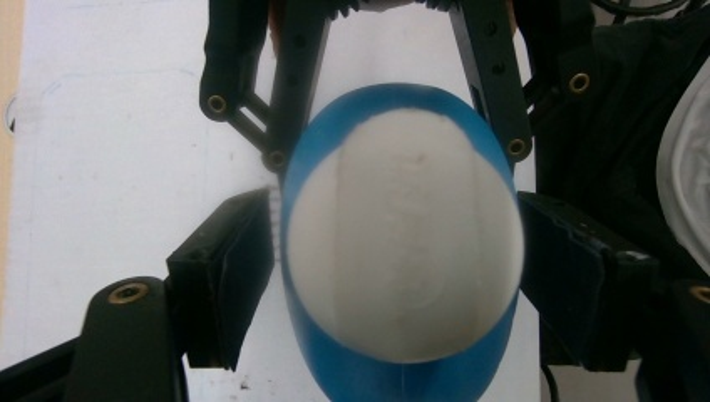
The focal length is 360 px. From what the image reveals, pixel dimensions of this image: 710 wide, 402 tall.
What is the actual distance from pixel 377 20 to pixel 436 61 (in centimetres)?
6.8

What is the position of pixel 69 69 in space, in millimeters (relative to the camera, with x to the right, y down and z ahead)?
(-289, -133, 365)

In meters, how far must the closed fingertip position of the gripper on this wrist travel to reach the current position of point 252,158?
0.255

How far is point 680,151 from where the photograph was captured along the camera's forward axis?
36.0 cm

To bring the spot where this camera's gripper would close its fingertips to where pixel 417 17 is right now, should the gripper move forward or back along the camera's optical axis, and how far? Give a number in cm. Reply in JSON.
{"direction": "forward", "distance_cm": 22.3}

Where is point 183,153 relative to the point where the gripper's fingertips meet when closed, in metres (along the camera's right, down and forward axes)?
(-0.174, -0.054, 0.234)

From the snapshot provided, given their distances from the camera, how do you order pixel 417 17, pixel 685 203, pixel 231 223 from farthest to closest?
pixel 685 203, pixel 417 17, pixel 231 223

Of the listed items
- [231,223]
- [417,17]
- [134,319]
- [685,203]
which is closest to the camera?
[134,319]

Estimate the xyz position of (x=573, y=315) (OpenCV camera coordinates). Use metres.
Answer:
(0.044, 0.023, 0.073)

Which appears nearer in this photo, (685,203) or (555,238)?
(555,238)

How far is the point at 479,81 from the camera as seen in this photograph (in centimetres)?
9.8

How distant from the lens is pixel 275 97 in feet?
0.333

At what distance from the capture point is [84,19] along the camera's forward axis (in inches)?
14.45

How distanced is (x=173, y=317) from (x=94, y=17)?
0.433m

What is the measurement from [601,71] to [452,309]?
1.460 ft

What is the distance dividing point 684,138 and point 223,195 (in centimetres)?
45.4

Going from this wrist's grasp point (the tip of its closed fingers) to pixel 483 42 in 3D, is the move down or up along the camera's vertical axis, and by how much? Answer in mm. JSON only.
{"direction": "up", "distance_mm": 48}

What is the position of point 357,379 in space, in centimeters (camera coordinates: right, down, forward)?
(0.0, 3.7, 7.6)

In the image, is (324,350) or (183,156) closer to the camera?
(324,350)

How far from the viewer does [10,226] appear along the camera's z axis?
0.358 meters

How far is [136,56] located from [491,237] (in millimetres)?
411

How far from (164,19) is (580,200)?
49.5 cm

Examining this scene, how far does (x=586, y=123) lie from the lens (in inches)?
15.88

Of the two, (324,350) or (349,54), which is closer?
(324,350)

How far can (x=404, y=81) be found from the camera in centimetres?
33.5

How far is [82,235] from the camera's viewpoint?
35.0cm

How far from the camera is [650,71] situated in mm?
385
